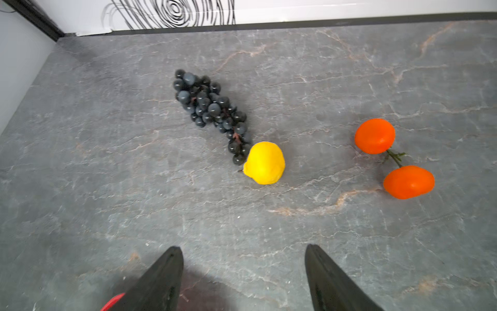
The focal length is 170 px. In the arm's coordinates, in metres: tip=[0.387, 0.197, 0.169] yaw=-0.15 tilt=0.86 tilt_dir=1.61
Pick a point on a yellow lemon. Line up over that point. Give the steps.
Yellow lemon: at (264, 164)
Where the gripper would land: (265, 236)
Gap right in the picture ≈ 0.007 m
Gap up in the picture ≈ 0.080 m
Picture right, in the arm's axes = (cos(yaw), sin(yaw)) = (cos(-0.15), sin(-0.15)) = (0.989, -0.149)
Picture up, in the arm's axes = (-sin(yaw), cos(yaw)) = (0.149, 0.989)
Move = gap right × picture right + gap up × picture up = 0.007 × (0.989, -0.149) + 0.080 × (0.149, 0.989) = (0.019, 0.078) m
Goal = tip + move = (0.387, 0.197) + (0.019, 0.078) = (0.406, 0.275) m
Distance to move = √(0.019² + 0.078²) = 0.080 m
Lined up before the move (within 0.02 m)? 0.080 ≥ 0.02, so no
